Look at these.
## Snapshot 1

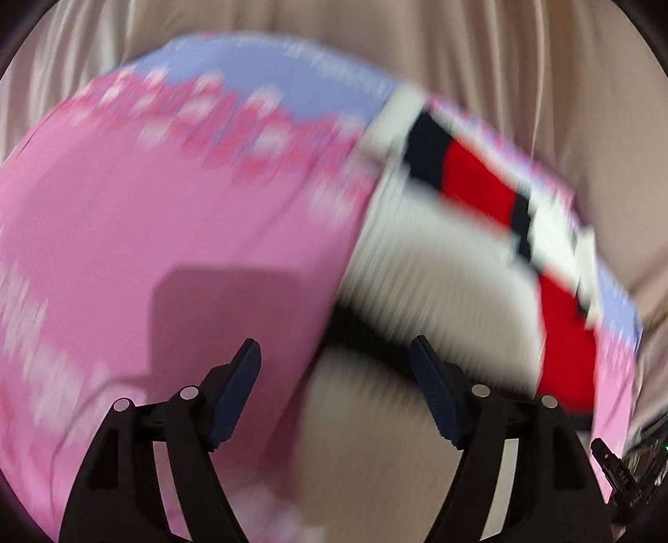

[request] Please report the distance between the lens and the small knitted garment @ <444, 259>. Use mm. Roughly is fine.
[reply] 202
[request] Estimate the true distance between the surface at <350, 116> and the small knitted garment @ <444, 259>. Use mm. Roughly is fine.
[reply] 184
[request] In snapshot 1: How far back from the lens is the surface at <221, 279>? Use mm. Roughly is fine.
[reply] 151
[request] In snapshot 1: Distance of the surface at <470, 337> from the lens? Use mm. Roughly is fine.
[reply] 178
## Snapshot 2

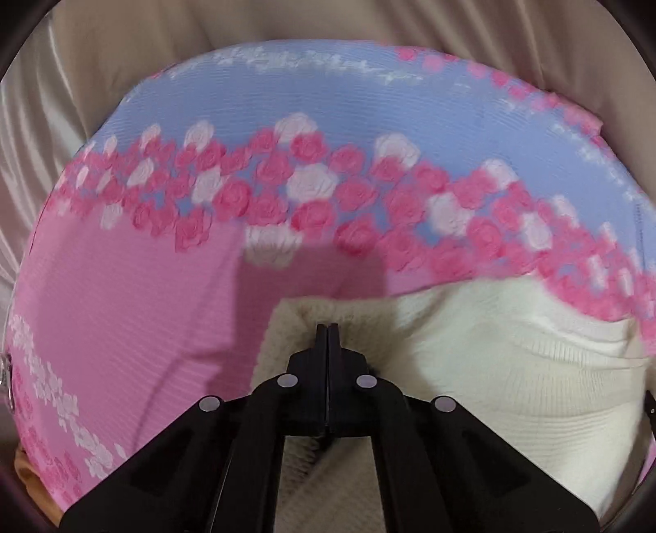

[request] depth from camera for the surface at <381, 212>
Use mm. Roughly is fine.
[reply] 176
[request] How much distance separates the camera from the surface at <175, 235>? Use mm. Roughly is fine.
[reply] 179
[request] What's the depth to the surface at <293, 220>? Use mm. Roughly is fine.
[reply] 175
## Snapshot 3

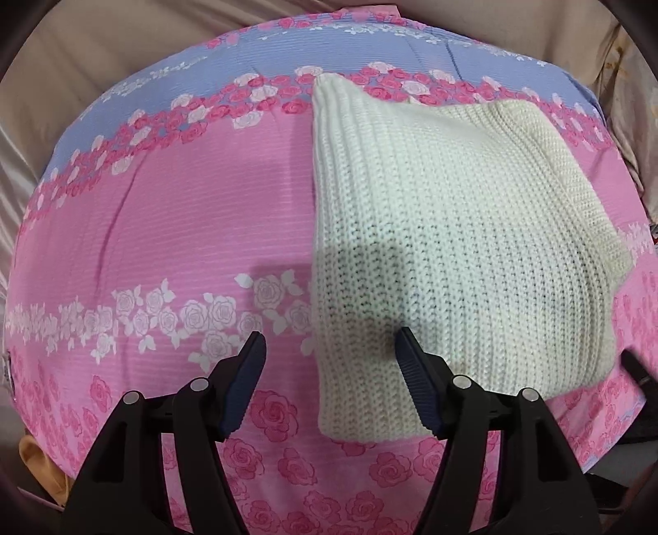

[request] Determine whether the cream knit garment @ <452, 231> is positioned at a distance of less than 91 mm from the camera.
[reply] No
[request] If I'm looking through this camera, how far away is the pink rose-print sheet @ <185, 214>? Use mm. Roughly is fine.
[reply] 202
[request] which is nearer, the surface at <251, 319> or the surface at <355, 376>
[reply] surface at <355, 376>
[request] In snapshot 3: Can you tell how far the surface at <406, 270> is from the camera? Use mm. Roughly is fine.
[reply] 122
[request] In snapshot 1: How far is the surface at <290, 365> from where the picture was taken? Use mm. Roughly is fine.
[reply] 140
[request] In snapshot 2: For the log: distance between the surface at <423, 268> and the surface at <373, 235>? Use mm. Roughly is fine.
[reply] 41
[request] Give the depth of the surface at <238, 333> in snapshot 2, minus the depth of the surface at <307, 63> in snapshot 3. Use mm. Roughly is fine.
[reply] -126
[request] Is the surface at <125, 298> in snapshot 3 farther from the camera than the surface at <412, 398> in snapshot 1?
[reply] Yes
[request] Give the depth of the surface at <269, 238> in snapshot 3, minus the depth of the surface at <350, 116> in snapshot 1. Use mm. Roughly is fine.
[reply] -61
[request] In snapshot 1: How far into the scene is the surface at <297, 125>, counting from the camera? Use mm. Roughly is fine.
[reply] 227
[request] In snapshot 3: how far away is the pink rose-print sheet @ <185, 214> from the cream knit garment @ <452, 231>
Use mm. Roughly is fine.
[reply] 215
